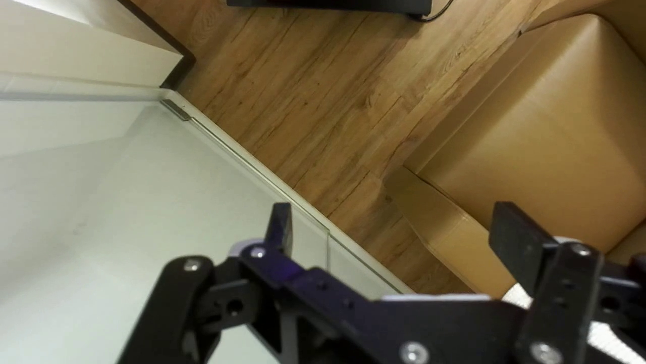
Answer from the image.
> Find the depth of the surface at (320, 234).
about 1392 mm
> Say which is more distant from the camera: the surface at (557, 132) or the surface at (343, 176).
the surface at (343, 176)
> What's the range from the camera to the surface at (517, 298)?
about 713 mm
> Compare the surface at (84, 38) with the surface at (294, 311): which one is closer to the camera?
the surface at (294, 311)
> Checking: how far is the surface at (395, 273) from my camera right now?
about 1541 mm
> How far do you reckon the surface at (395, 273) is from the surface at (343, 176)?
about 468 mm
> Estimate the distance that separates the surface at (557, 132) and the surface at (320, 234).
about 826 mm
